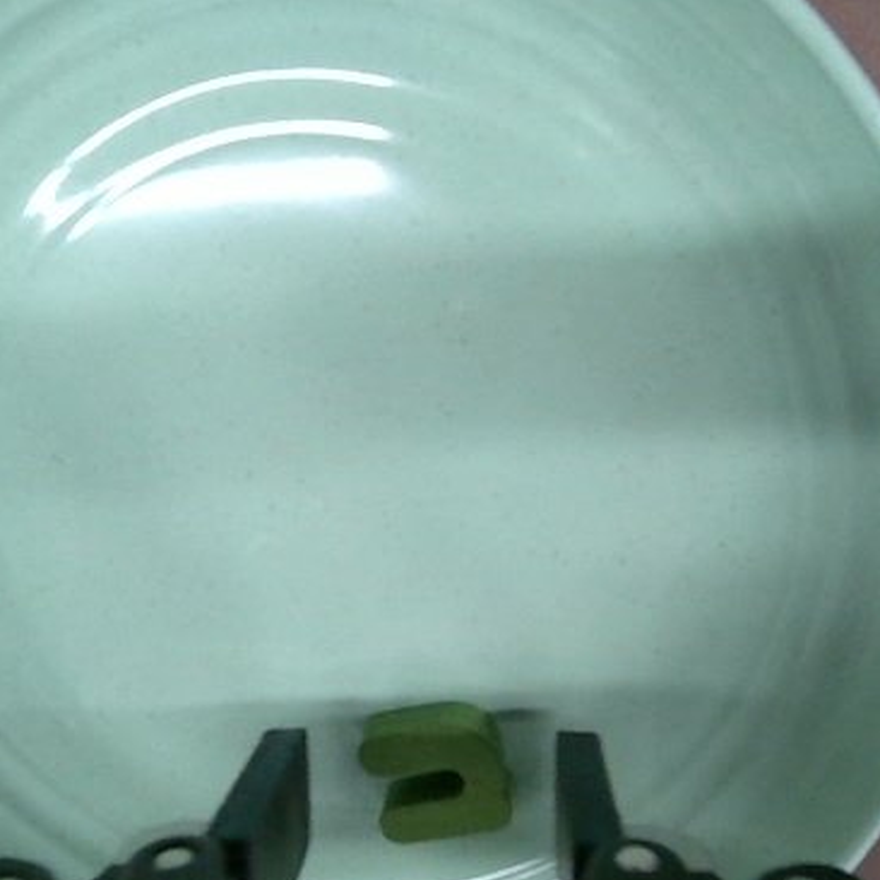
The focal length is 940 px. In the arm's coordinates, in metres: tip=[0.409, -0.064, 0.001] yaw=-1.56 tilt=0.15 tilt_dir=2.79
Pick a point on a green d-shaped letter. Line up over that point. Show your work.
Green d-shaped letter: at (438, 753)
Going straight down, the gripper lands at: (427, 817)
Offset right in the image ≈ 0.002 m
Offset up in the image ≈ 0.013 m
Image right, in the arm's axes = (cos(yaw), sin(yaw)) = (cos(-1.56), sin(-1.56)) = (0.011, -1.000)
Image up, in the arm's axes = (-sin(yaw), cos(yaw)) = (1.000, 0.011)
Move = offset right · image right + offset up · image up = 0.002 · (0.011, -1.000) + 0.013 · (1.000, 0.011) = (0.013, -0.002) m
Goal = tip + move = (0.409, -0.064) + (0.013, -0.002) = (0.422, -0.066) m
Length of the move = √(0.013² + (-0.002)²) = 0.013 m
Already lined up (within 0.02 m)? 0.013 < 0.02, so yes
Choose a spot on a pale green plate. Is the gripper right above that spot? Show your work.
Pale green plate: at (320, 304)
Going straight down, the gripper lands at: (427, 817)
Offset right in the image ≈ -0.014 m
Offset up in the image ≈ 0.089 m
Image right, in the arm's axes = (cos(yaw), sin(yaw)) = (cos(-1.56), sin(-1.56)) = (0.011, -1.000)
Image up, in the arm's axes = (-sin(yaw), cos(yaw)) = (1.000, 0.011)
Move = offset right · image right + offset up · image up = -0.014 · (0.011, -1.000) + 0.089 · (1.000, 0.011) = (0.089, 0.015) m
Goal = tip + move = (0.409, -0.064) + (0.089, 0.015) = (0.498, -0.049) m
Length of the move = √(0.089² + 0.015²) = 0.090 m
Lined up (within 0.02 m)? 0.090 ≥ 0.02, so no
